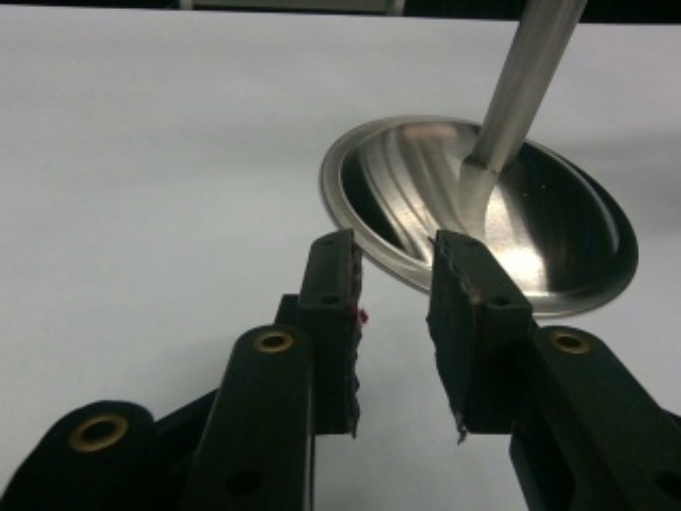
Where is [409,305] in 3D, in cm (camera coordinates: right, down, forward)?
(2.5, 1.8, 16.4)

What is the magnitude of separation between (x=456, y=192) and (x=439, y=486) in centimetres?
12.6

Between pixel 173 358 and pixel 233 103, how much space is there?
16.3 centimetres

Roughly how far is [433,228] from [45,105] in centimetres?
19.5

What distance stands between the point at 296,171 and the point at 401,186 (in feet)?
0.16

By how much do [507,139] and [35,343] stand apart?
183 mm

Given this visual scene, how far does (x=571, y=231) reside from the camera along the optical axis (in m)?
0.20

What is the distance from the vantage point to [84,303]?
14.7 cm

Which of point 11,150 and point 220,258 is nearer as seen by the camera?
point 220,258

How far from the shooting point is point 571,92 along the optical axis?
1.095 ft

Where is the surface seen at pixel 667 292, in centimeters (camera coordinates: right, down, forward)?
(13.6, 1.5, 18.7)

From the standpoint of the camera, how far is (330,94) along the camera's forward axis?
0.28m

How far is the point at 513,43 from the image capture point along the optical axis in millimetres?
171

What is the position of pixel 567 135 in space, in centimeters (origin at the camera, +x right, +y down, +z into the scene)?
(14.1, -7.5, 28.2)

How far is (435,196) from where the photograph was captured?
202 millimetres

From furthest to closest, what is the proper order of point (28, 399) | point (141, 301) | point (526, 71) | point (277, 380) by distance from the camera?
point (526, 71) → point (141, 301) → point (28, 399) → point (277, 380)

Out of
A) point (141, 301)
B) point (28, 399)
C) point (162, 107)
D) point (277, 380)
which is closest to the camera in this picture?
point (277, 380)

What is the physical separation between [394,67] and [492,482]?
0.28 metres

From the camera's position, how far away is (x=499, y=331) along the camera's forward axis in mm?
72

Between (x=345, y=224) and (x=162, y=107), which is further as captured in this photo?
(x=162, y=107)

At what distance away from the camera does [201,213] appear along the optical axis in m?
0.18

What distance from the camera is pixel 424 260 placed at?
6.95 inches

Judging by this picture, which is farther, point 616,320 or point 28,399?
point 616,320
